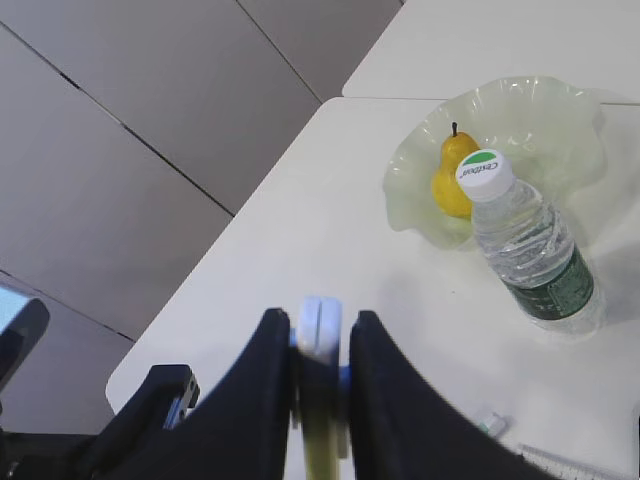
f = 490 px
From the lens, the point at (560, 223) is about 33.5 cm away.
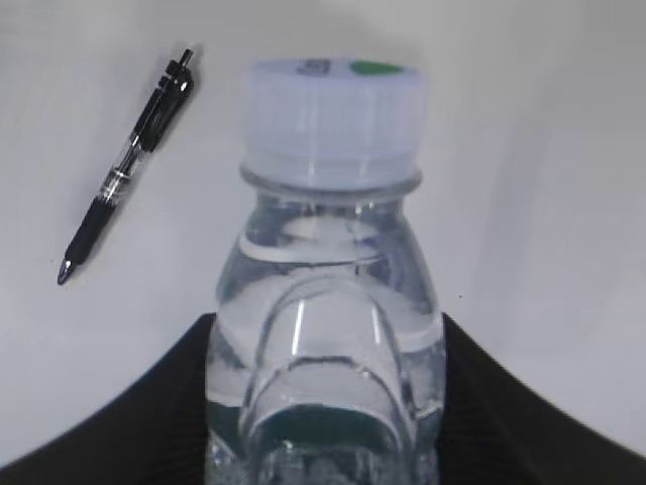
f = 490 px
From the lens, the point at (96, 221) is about 26.8 cm away.
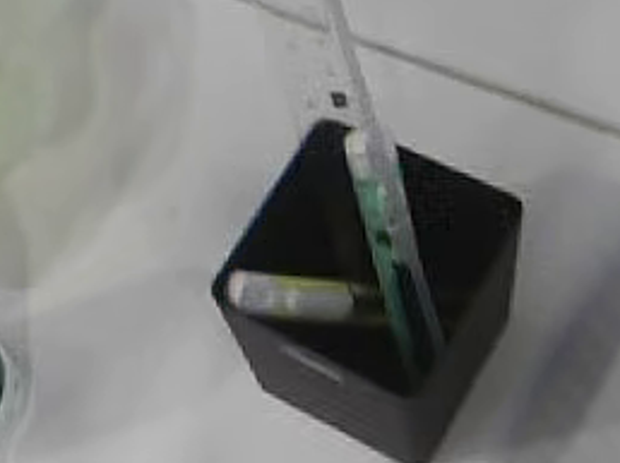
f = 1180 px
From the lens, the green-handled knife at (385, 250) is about 39.5 cm away.
